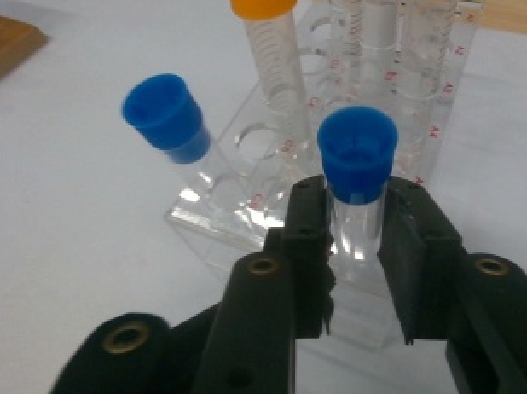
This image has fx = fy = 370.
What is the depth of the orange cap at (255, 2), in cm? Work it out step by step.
Physical size: about 1.9 cm
Edges: (231, 2), (295, 2)
Size in the image = 295 - 231 = 64 px
Distance from the camera = focal length * physical size / size in the image = 370 * 1.9 / 64 = 11.0 cm
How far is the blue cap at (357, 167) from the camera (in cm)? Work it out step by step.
Physical size: about 2.1 cm
Edges: (357, 106), (357, 203)
Size in the image = 203 - 106 = 97 px
Distance from the camera = focal length * physical size / size in the image = 370 * 2.1 / 97 = 8.0 cm
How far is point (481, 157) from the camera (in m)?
0.212
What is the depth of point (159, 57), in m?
0.287
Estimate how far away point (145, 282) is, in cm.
18.7
